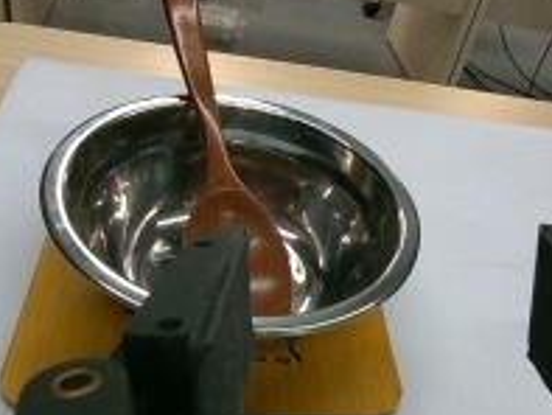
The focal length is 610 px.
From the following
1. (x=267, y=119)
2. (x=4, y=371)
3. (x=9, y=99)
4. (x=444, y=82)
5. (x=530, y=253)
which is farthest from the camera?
(x=444, y=82)

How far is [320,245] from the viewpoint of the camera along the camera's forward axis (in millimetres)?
262

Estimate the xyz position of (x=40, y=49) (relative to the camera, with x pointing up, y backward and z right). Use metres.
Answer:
(0.106, -0.429, -0.155)

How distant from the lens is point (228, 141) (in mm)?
280

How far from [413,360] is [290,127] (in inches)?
4.57

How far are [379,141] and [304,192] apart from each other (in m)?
0.116

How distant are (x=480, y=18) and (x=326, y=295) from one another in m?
1.641

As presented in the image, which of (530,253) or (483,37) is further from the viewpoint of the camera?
(483,37)

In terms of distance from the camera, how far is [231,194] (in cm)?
25.2

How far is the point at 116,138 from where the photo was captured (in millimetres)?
253

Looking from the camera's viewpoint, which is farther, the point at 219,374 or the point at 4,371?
the point at 4,371

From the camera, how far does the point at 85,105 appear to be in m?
0.348

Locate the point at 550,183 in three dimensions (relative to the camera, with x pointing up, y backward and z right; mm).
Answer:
(15, -374, 177)

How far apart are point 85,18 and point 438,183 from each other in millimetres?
1832

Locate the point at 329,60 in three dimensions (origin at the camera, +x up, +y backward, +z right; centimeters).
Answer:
(49.9, -207.7, 18.7)

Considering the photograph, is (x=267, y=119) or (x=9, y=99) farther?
(x=9, y=99)

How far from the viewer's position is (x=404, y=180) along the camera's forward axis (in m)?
0.346

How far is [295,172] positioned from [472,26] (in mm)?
1606

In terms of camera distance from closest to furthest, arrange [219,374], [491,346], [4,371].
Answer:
[219,374] < [4,371] < [491,346]

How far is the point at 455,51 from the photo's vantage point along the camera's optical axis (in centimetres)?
176.0

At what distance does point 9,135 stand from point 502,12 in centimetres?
166.5

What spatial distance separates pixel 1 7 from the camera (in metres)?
1.588

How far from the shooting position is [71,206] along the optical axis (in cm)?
21.8
